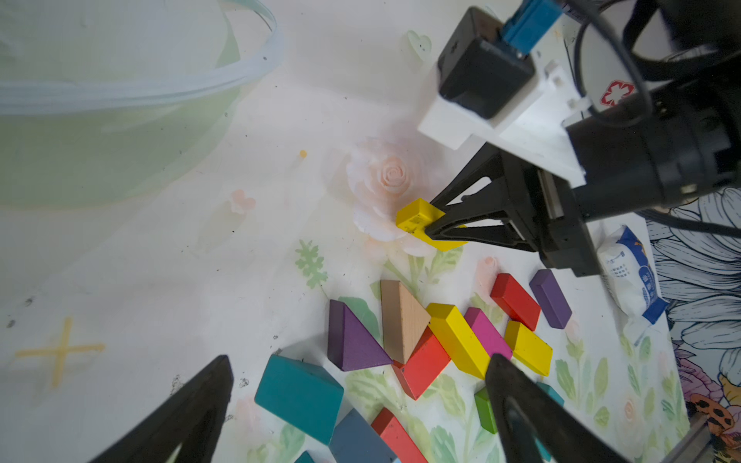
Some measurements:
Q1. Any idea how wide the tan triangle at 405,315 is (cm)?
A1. 3.9

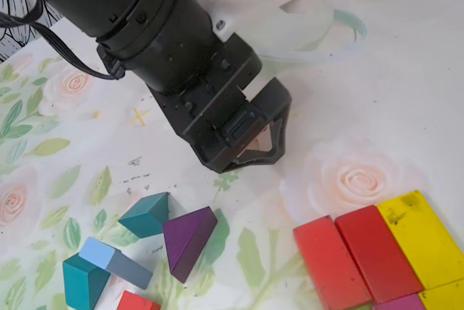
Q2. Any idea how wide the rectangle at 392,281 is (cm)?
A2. 3.0

